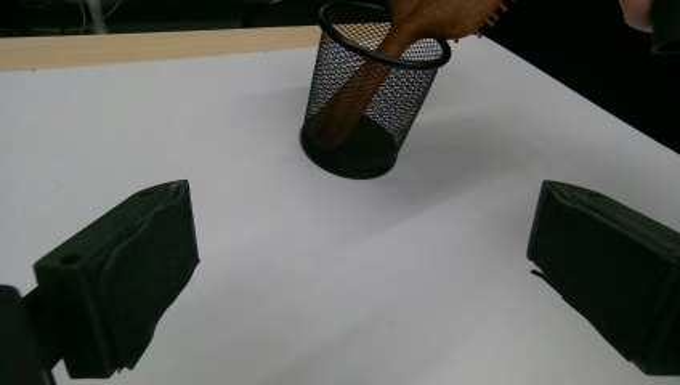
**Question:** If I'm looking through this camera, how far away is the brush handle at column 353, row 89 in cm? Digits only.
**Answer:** 21.7

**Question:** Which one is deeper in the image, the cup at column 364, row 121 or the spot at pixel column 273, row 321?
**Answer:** cup at column 364, row 121

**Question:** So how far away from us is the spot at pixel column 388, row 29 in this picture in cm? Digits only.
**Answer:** 23.8

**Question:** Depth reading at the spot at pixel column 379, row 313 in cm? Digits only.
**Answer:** 19.4

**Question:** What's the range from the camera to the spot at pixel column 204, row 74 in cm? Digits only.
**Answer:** 31.6

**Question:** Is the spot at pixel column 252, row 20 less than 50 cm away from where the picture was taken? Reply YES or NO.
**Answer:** NO

